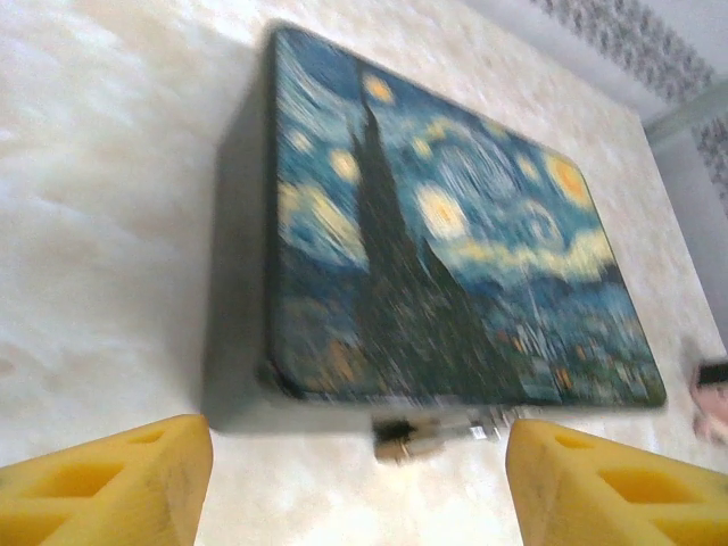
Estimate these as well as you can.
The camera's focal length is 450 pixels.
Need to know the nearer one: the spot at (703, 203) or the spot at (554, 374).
spot at (554, 374)
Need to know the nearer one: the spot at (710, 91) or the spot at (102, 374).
spot at (102, 374)
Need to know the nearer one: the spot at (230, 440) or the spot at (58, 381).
spot at (58, 381)
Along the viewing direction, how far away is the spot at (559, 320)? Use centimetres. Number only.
22.7
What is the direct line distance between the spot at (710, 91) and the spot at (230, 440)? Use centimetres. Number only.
84.6
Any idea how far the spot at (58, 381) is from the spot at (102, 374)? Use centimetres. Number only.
1.6
